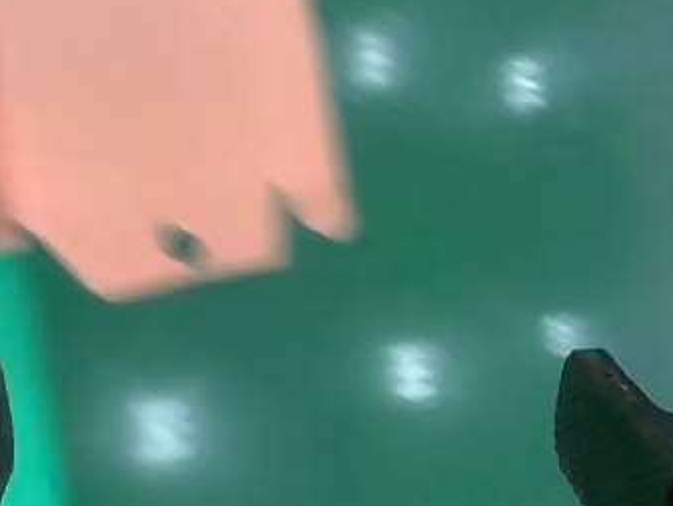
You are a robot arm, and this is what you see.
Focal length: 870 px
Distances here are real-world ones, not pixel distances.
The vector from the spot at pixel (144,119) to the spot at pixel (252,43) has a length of 10.2 cm.
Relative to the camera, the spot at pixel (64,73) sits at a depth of 45.1 cm.
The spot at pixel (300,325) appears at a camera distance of 63.2 cm.
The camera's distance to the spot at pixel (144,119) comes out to 48.2 cm.
